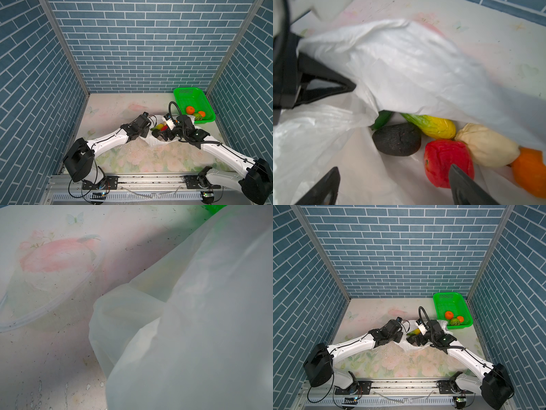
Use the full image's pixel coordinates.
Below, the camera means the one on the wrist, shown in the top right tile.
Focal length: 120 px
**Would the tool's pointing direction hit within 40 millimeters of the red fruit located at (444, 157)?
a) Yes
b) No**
b) No

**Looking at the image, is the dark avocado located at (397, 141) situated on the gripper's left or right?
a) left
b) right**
b) right

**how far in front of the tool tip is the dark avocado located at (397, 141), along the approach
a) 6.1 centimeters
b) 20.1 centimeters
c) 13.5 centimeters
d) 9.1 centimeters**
d) 9.1 centimeters

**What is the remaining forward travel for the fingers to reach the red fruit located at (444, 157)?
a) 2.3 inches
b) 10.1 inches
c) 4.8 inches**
a) 2.3 inches

